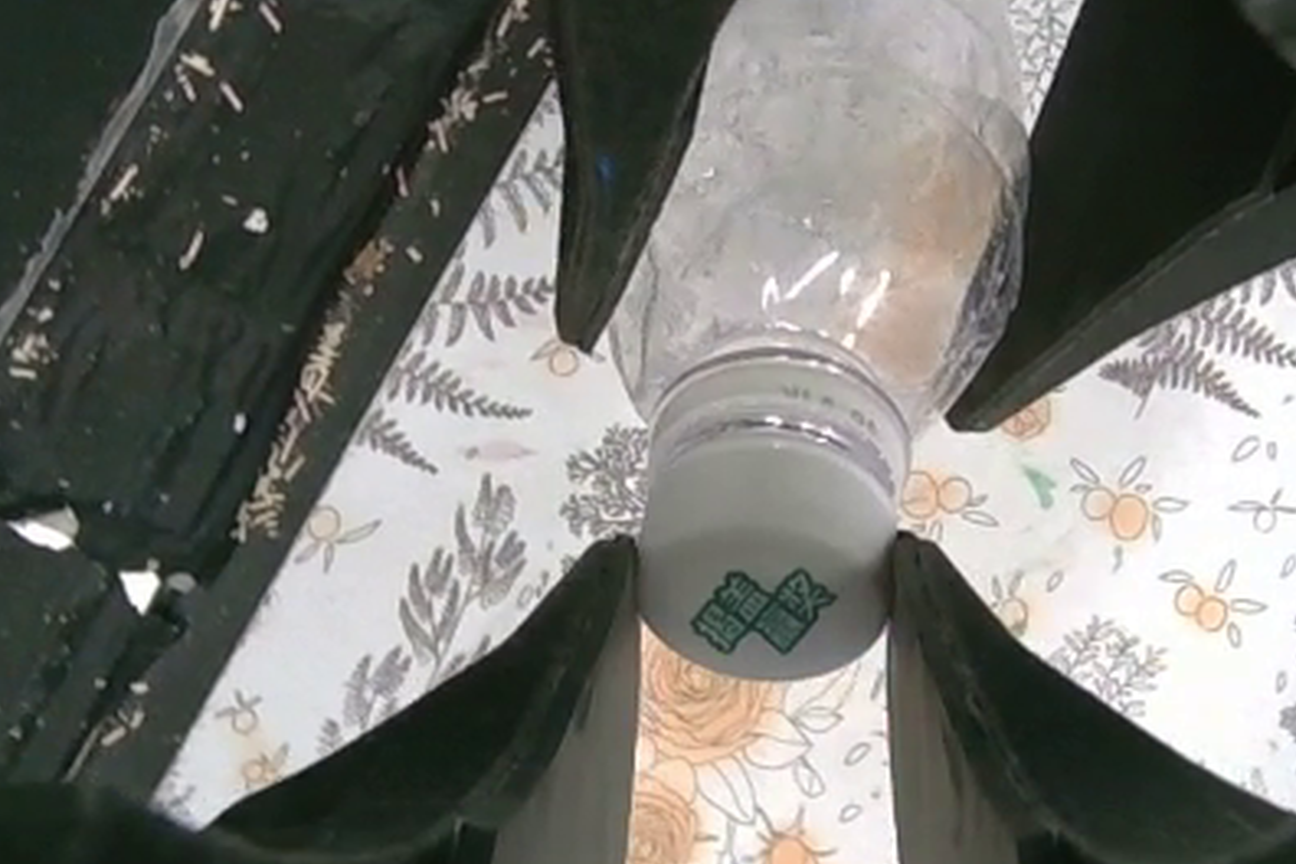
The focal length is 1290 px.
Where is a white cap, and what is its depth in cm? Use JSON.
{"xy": [783, 453], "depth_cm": 13.9}
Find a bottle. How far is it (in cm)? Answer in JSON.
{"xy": [826, 283], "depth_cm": 15.9}
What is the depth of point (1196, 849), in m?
0.065
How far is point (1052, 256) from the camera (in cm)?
18.4
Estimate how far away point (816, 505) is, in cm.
13.7
